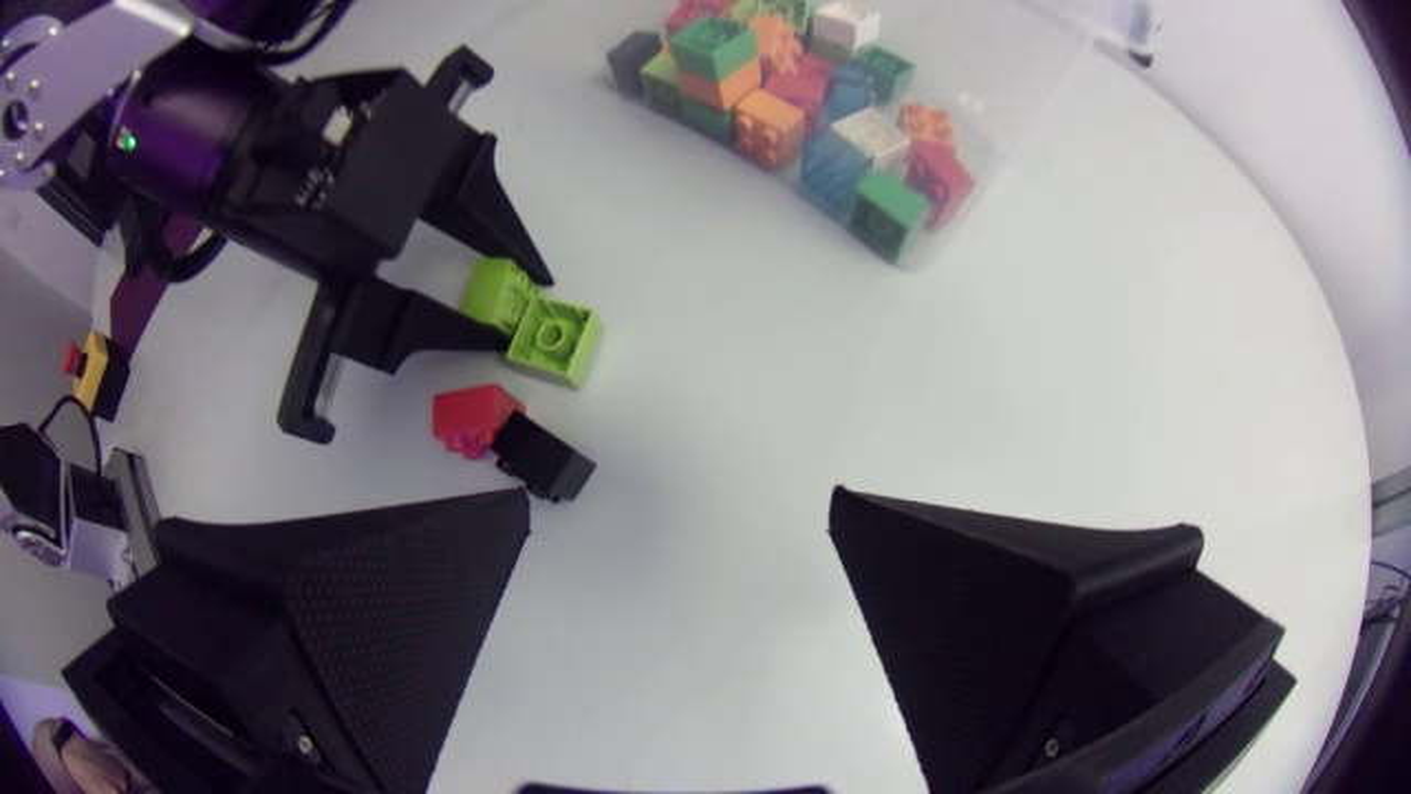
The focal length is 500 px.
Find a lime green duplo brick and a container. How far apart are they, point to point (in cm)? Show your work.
Lime green duplo brick: at (561, 329), depth ~ 21.4 cm
Container: at (785, 47), depth ~ 18.2 cm
Offset across the image ~ 15.7 cm
Depth offset = 21.4 - 18.2 = 3.2 cm
Straight-line distance = sqrt(offset across the image**2 + depth offset**2) = sqrt(15.7**2 + 3.2**2) = 16.0 cm
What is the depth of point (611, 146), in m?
0.276
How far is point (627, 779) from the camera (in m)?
0.160
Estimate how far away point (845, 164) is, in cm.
20.2
